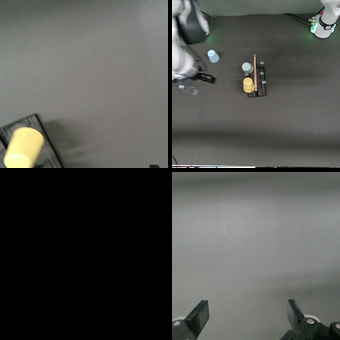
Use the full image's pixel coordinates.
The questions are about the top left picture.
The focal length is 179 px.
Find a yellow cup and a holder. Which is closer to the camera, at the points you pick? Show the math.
Yellow cup: at (24, 150), depth ≈ 38.7 cm
Holder: at (48, 140), depth ≈ 53.3 cm
Compare the depths: 38.7 < 53.3
Closer: yellow cup
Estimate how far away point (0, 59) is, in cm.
47.3
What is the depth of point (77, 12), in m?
0.45
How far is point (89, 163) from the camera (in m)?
0.56
